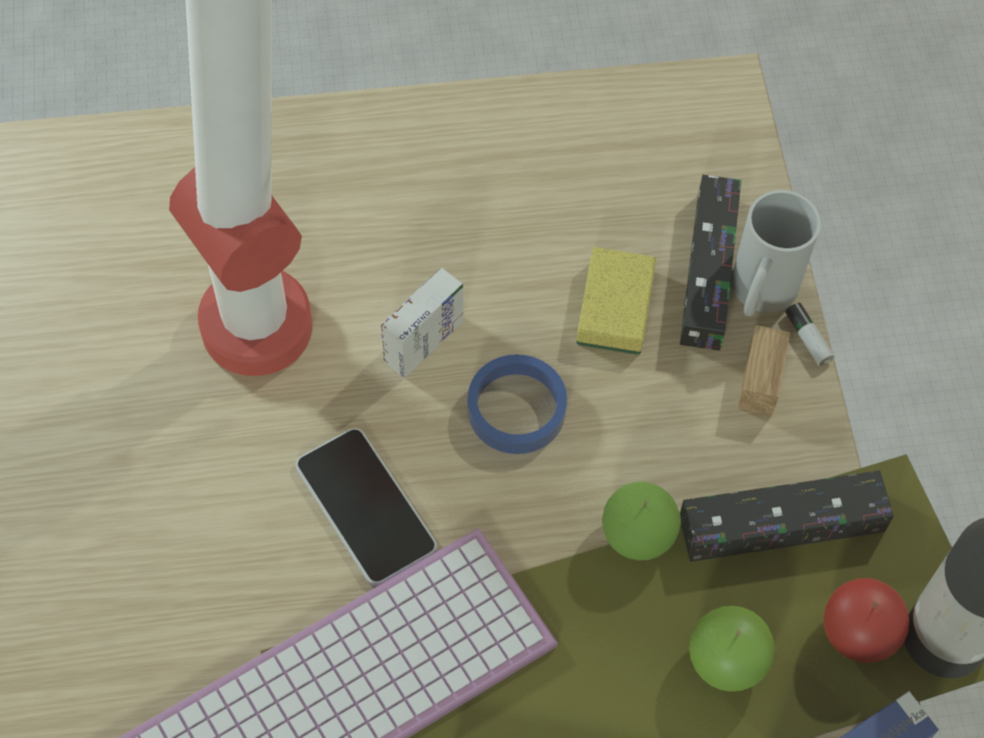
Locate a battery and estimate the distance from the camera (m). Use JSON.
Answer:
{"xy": [809, 334], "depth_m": 1.677}

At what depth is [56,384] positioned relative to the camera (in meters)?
1.66

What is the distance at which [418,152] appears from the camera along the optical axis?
1.79 meters

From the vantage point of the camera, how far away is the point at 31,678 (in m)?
1.52

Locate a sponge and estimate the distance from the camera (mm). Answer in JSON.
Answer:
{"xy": [616, 301], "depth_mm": 1677}

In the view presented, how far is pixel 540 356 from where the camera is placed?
5.513 ft

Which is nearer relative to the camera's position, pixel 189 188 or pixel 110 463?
pixel 189 188

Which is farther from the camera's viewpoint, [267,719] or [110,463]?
[110,463]

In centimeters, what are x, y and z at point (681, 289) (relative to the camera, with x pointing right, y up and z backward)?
(18.7, 7.8, -171.8)

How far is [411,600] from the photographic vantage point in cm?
154.1

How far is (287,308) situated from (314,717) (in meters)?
0.40

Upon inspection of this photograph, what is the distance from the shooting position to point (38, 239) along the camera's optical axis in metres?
1.73

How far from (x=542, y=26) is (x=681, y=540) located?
1.42m

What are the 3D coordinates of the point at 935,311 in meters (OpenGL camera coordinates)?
(0.659, 0.086, -2.577)

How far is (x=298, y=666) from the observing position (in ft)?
4.97

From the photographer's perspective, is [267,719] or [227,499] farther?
[227,499]

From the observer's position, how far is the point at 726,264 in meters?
1.69

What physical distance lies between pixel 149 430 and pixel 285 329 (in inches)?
6.29

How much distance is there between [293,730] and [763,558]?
45.1cm
